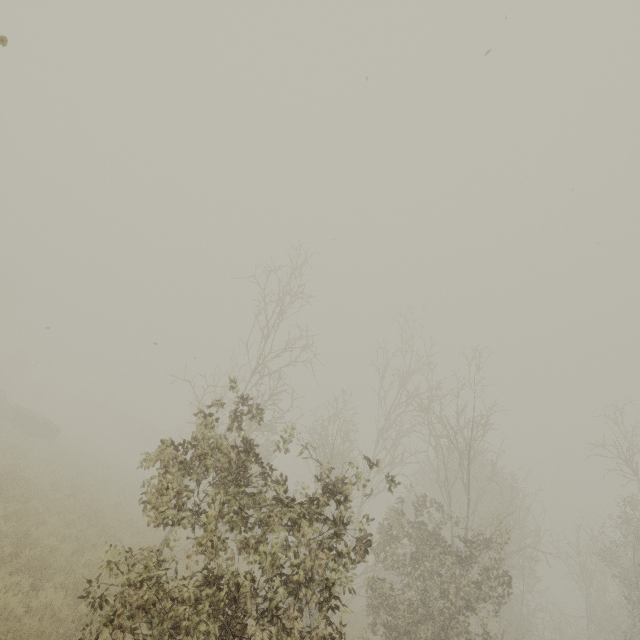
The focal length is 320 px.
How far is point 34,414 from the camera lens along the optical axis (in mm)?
27781

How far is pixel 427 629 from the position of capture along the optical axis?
9.05 meters

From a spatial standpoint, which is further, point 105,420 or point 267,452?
point 105,420

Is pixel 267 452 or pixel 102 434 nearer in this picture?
pixel 267 452

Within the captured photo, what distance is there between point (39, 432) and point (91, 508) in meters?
15.4

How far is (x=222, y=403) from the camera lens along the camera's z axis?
18.4 feet

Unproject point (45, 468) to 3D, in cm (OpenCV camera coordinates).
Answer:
(-1316, 712, 1534)

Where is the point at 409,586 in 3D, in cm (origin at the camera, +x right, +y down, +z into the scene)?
(305, 907, 1089)

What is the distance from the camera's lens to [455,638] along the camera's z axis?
348 inches

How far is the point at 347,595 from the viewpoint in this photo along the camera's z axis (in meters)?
22.0

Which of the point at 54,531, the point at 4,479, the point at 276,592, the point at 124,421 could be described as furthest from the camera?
the point at 124,421

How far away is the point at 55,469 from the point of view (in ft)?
56.1

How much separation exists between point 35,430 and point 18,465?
13.7 metres

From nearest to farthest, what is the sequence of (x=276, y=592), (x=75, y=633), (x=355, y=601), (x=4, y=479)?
(x=276, y=592), (x=75, y=633), (x=4, y=479), (x=355, y=601)

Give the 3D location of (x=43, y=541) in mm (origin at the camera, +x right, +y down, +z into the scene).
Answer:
(-6710, 5375, 7766)

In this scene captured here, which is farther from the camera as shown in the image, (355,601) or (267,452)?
(355,601)

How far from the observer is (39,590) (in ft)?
22.6

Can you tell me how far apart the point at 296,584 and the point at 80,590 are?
19.6ft

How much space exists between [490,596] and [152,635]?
956 cm

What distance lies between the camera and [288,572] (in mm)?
12367

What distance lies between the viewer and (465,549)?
10102mm
